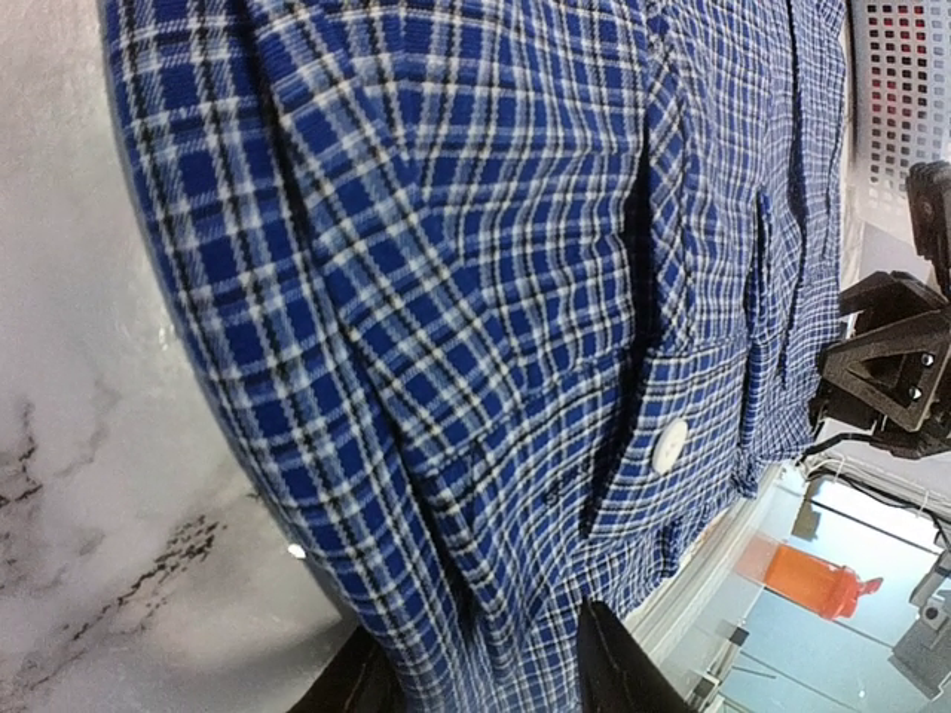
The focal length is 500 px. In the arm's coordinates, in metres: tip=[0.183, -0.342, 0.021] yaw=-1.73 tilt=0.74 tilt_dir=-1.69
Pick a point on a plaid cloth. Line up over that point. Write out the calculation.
Plaid cloth: at (473, 244)
Where the gripper would land: (486, 624)
Gap right in the picture ~ 0.008 m (measured parallel to the ground, though from here the point appears left of the landing spot)
Gap up in the picture ~ 0.073 m
Picture right, in the arm's axes = (cos(yaw), sin(yaw)) = (cos(-1.73), sin(-1.73)) = (-0.159, -0.987)
Picture up, in the arm's axes = (-sin(yaw), cos(yaw)) = (0.987, -0.159)
Move = gap right * picture right + gap up * picture up = 0.008 * (-0.159, -0.987) + 0.073 * (0.987, -0.159) = (0.071, -0.020) m
New position = tip + move = (0.183, -0.342) + (0.071, -0.020) = (0.254, -0.362) m
Distance to move = sqrt(0.071**2 + (-0.020)**2) = 0.074 m
Already lined up (within 0.02 m)? 0.074 >= 0.02, so no
